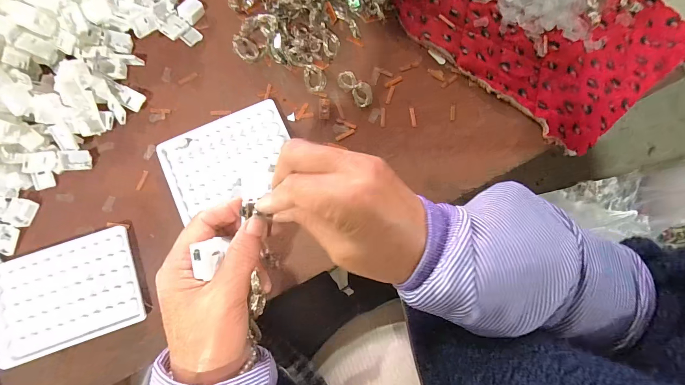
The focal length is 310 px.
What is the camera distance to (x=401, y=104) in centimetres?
34.6

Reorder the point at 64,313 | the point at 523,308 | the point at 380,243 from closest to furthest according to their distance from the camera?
the point at 380,243, the point at 523,308, the point at 64,313

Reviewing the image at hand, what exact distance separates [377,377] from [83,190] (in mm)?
348

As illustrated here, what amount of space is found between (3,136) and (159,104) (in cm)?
13.2

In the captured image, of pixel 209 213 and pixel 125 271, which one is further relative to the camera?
pixel 125 271

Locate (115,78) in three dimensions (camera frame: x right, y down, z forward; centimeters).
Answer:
(-24.7, -12.4, 34.0)

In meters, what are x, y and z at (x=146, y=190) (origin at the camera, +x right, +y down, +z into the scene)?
(-0.206, -0.002, 0.327)

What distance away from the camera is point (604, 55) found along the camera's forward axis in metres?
0.357

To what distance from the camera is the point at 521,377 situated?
0.187 m

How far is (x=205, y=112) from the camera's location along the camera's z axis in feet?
1.116

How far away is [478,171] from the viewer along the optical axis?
32.8cm

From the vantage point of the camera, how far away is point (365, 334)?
369 millimetres

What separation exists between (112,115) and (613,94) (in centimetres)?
54.8

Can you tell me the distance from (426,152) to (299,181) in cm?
18.7

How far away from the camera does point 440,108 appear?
0.347 metres

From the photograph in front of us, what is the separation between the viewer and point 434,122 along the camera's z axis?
34.4 cm

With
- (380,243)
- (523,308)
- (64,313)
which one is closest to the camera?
(380,243)

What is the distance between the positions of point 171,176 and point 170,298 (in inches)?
6.00

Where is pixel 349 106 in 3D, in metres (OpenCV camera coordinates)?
(0.008, -0.095, 0.344)

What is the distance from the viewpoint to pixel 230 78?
0.348m

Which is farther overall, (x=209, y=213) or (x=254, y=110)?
(x=254, y=110)

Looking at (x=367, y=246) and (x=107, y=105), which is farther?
(x=107, y=105)

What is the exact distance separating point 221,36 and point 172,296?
287 mm
